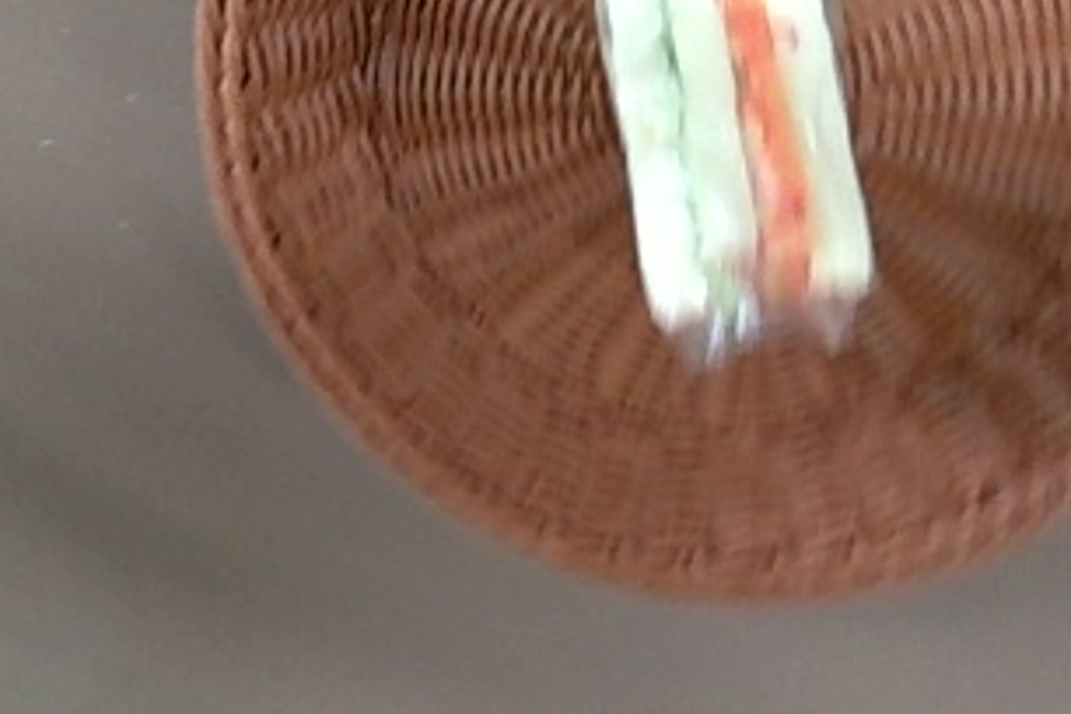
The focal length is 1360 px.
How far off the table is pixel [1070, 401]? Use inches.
1.6 inches
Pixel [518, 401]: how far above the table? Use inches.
0.9 inches
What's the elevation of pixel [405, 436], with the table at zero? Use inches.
2.1 inches
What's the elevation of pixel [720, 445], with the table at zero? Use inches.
0.7 inches
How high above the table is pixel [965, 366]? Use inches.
0.7 inches
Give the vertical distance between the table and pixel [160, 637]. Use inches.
0.0 inches
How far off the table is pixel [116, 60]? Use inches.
0.0 inches
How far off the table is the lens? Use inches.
16.5 inches
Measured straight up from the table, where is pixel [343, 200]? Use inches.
1.0 inches
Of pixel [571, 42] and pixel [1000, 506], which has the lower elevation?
pixel [571, 42]
